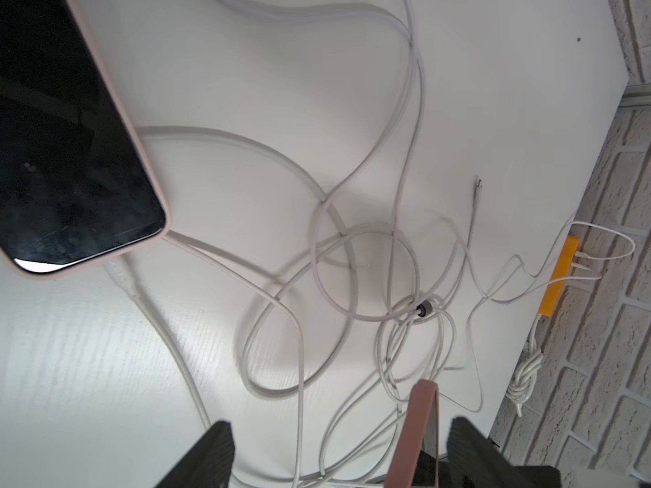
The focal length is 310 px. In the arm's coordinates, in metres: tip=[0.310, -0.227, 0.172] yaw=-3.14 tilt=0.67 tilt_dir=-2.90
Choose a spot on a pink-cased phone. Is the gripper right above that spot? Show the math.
Pink-cased phone: pixel (94, 55)
Spot straight below the gripper: (209, 272)
Gap right in the picture ≈ -0.039 m
Gap up in the picture ≈ 0.117 m
Picture right, in the arm's axes = (cos(yaw), sin(yaw)) = (cos(-3.14), sin(-3.14)) = (-1.000, -0.002)
Picture up, in the arm's axes = (-sin(yaw), cos(yaw)) = (0.002, -1.000)
Move = gap right × picture right + gap up × picture up = -0.039 × (-1.000, -0.002) + 0.117 × (0.002, -1.000) = (0.039, -0.117) m
Target = tip + move = (0.310, -0.227) + (0.039, -0.117) = (0.349, -0.344) m
Length of the move = √(0.039² + (-0.117)²) = 0.123 m
Lined up (within 0.02 m)? 0.123 ≥ 0.02, so no
